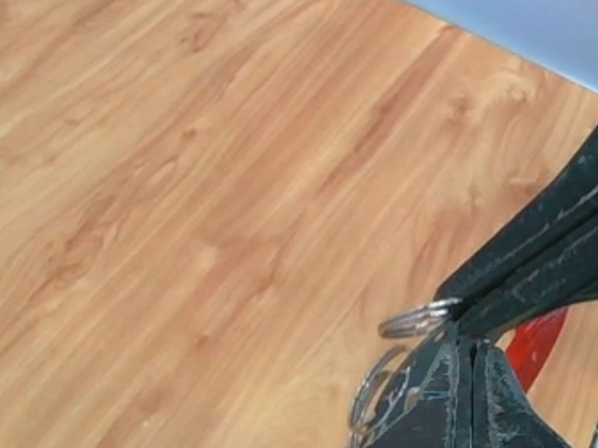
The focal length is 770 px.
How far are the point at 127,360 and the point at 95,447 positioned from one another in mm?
58

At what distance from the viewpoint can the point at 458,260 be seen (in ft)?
1.88

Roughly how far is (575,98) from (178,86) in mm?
353

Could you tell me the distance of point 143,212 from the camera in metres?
0.58

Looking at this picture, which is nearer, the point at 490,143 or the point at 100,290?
the point at 100,290

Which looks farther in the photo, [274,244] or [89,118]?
[89,118]

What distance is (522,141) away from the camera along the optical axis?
65.7 centimetres

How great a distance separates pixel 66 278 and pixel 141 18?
26.5 cm

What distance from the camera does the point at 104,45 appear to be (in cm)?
68.3

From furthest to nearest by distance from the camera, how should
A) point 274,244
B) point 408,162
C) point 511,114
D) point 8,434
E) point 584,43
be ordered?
point 584,43 > point 511,114 > point 408,162 > point 274,244 > point 8,434

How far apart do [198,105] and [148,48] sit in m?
0.07

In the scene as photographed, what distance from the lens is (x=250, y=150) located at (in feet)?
2.05

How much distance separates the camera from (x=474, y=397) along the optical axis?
0.358 feet

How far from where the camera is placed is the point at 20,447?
47.4 cm

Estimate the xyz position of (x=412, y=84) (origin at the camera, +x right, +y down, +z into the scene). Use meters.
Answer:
(0.102, -0.124, 0.688)

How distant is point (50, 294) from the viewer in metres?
0.54

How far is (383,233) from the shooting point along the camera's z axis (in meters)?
0.58

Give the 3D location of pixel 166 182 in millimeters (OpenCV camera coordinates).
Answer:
(-92, -29, 600)

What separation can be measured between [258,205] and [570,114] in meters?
0.30

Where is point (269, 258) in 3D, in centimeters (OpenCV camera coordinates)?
(-1.8, 2.5, 56.3)

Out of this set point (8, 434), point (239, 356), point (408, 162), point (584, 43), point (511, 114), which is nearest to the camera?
point (8, 434)

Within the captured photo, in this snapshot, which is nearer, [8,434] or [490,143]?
[8,434]

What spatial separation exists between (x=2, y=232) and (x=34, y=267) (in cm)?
3.7
